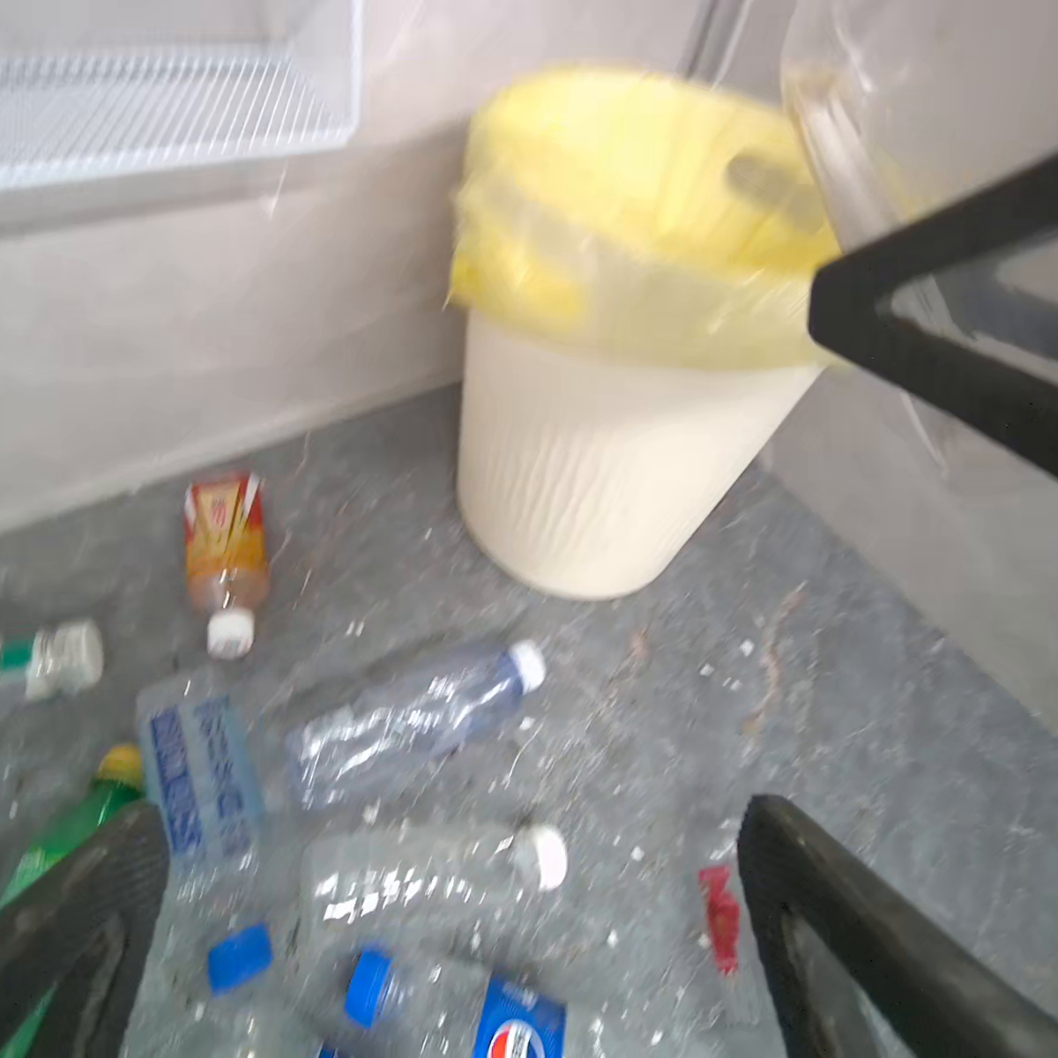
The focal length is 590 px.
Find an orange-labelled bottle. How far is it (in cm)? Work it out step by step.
Location: (223, 501)
Opposite edges: (220, 477), (234, 658)
Size in pixels = sqrt((234 - 220)^2 + (658 - 477)^2) = 182 px
Physical size ≈ 13.3 cm
Depth = focal length * physical size / size in pixels = 590 * 13.3 / 182 = 43.1 cm
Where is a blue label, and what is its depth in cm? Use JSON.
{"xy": [523, 1023], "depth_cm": 29.3}
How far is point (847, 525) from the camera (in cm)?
64.8
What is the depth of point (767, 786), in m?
0.434
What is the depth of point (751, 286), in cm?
27.5
